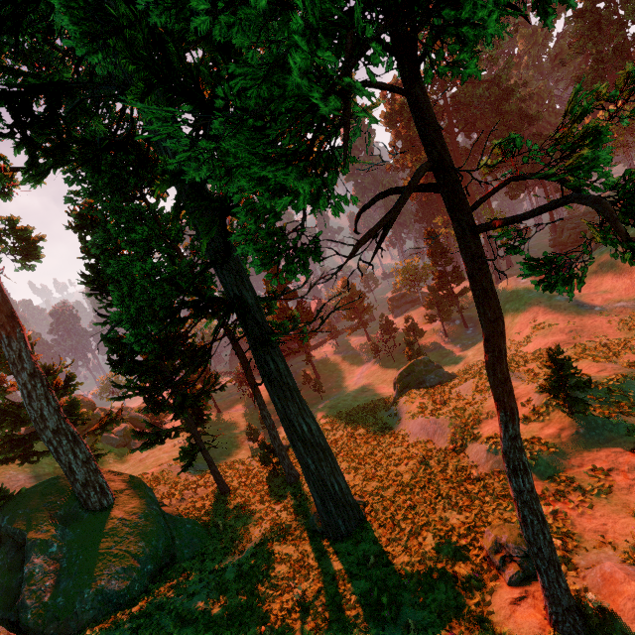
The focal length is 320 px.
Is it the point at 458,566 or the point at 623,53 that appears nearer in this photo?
the point at 458,566

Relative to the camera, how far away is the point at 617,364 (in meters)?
19.1

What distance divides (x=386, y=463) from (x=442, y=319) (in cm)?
3343

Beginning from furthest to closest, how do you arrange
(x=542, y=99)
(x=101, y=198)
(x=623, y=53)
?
(x=542, y=99) → (x=623, y=53) → (x=101, y=198)

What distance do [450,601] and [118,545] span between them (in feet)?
55.2

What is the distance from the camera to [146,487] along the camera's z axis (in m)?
21.3

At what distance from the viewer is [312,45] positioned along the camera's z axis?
4.33 meters

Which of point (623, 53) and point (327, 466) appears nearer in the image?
point (327, 466)

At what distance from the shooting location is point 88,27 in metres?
5.08

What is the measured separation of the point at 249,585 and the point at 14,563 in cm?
1284

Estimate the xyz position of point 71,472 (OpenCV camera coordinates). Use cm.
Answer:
(-1432, 906, 1852)

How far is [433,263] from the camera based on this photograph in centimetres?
4738

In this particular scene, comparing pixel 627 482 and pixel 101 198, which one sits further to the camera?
pixel 101 198

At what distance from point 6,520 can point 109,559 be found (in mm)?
6682

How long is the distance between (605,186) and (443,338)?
1850 inches

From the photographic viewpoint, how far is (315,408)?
147 feet

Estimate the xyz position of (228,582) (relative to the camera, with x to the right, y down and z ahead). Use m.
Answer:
(-4.05, 12.09, 14.47)

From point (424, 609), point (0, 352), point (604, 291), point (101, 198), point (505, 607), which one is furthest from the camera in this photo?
point (604, 291)

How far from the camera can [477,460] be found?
15.6 meters

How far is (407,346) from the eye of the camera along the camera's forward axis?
125 ft

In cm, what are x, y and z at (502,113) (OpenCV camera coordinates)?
(2801, -3087, 4806)

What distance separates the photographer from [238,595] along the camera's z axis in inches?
531

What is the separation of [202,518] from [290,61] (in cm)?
2739
